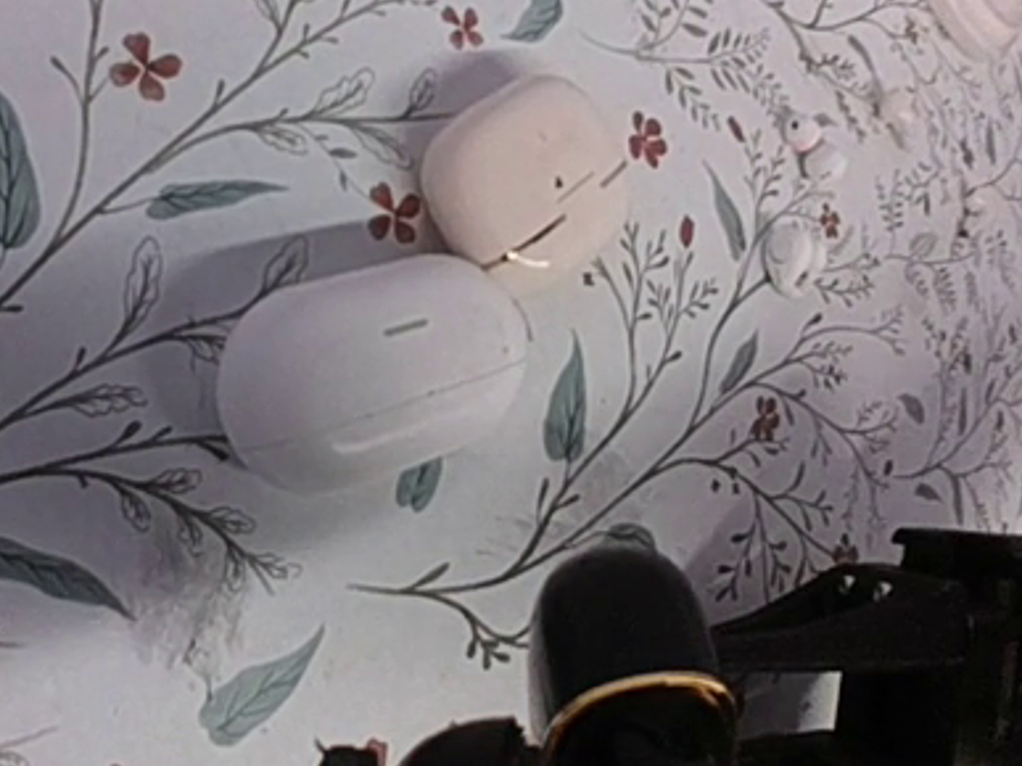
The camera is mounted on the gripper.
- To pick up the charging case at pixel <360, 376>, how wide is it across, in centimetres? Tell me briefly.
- Side to side, the width of the charging case at pixel <360, 376> is about 3.8 centimetres.
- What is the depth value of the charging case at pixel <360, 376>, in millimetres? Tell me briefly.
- The depth of the charging case at pixel <360, 376> is 159 millimetres.
